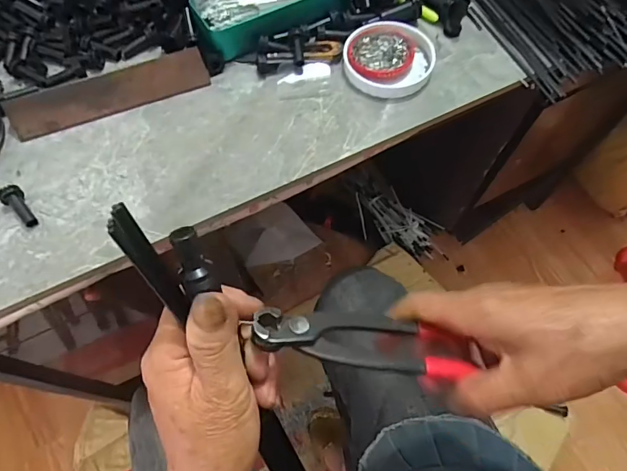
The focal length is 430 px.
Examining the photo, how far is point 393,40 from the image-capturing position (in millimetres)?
454

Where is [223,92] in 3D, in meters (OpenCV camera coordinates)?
(-0.090, -0.143, 0.433)

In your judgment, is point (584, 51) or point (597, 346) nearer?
point (597, 346)

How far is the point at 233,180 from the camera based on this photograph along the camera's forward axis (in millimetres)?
383

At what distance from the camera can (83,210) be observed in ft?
1.225

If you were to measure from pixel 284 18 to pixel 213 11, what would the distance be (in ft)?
0.246

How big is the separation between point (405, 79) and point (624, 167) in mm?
941

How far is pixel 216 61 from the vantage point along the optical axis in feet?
1.445

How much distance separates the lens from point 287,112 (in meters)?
0.421

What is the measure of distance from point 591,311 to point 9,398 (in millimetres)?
1264

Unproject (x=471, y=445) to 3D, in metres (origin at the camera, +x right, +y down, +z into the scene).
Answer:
(0.153, 0.203, 0.417)

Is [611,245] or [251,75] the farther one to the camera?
[611,245]

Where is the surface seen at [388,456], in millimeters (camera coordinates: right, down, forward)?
(77, 229, 447)

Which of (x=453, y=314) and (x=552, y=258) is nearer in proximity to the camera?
(x=453, y=314)

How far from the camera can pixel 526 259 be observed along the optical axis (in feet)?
4.084

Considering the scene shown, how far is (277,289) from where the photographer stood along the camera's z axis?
1.230 m

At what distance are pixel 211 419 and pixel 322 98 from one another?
318 millimetres

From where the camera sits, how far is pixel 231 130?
0.412 meters

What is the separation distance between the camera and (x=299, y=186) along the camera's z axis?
406mm

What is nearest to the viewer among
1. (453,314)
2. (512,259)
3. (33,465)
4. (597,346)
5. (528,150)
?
(597,346)

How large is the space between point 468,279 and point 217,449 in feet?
3.628

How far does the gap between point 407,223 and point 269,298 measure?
441 mm

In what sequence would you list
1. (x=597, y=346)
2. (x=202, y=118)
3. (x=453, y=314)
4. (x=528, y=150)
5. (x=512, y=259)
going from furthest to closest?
(x=512, y=259), (x=528, y=150), (x=202, y=118), (x=453, y=314), (x=597, y=346)
